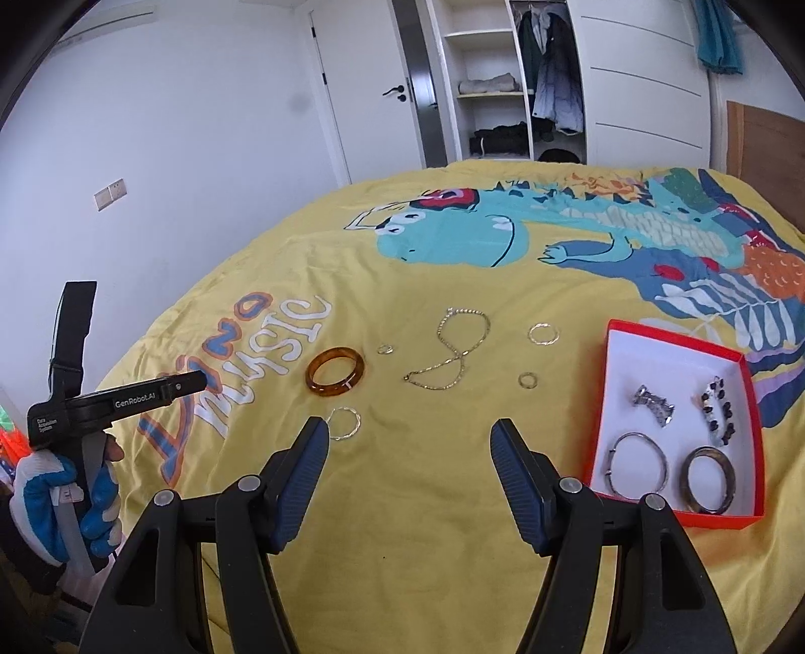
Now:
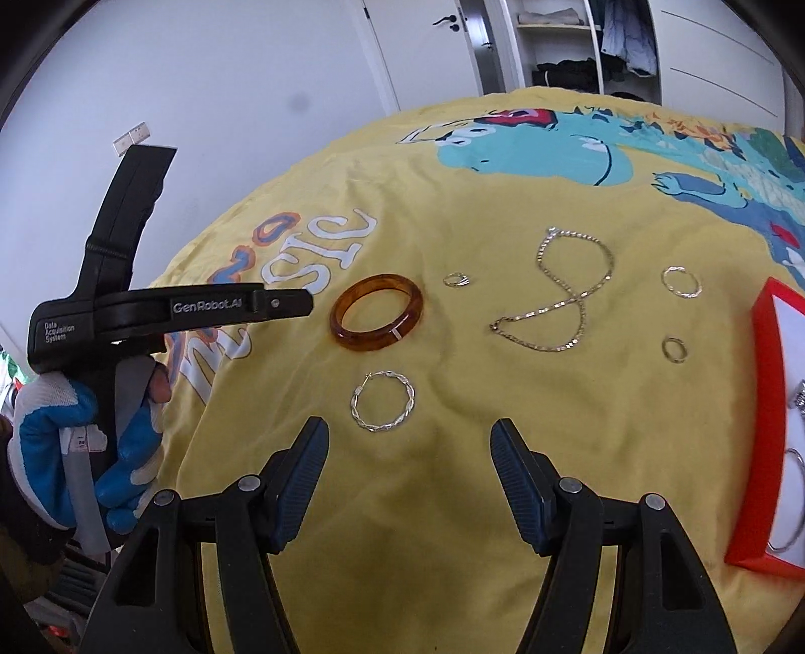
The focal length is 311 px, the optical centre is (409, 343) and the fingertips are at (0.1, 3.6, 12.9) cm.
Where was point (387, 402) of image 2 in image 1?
[345, 424]
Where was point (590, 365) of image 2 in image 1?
[464, 396]
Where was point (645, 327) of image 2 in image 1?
[507, 368]
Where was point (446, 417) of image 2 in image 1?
[377, 429]
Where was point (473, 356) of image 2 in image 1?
[394, 395]
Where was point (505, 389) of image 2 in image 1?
[412, 413]
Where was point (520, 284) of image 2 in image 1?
[425, 350]
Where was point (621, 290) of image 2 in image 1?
[493, 346]
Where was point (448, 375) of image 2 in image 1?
[379, 407]
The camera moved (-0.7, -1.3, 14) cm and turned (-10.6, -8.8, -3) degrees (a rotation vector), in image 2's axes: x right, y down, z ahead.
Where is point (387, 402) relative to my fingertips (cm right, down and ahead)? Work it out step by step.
Match in image 1: (345, 424)
Lens distortion: too large to triangulate
Depth by eye ≈ 18.4 cm
Right of the camera = (x - centre x) × depth / focal length = (387 - 409) × 18.4 / 311 = -1.3 cm
Down from the camera = (y - centre y) × depth / focal length = (402 - 343) × 18.4 / 311 = 3.5 cm
From the fingertips = (right, down, depth) - fingertips = (-1.3, 3.5, 18.4) - (0.1, 3.6, 12.9) = (-1.4, -0.1, 5.5) cm
Between the fingers? no
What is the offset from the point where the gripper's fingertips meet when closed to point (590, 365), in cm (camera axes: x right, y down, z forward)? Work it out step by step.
Match in image 1: (464, 396)
Lens distortion: too large to triangulate
Depth by eye ≈ 16.4 cm
Right of the camera ≈ 10.9 cm
Down from the camera ≈ 1.3 cm
From the fingertips = (right, down, depth) - fingertips = (10.9, 1.3, 16.4) - (0.1, 3.6, 12.9) = (10.8, -2.3, 3.5) cm
Between the fingers? no
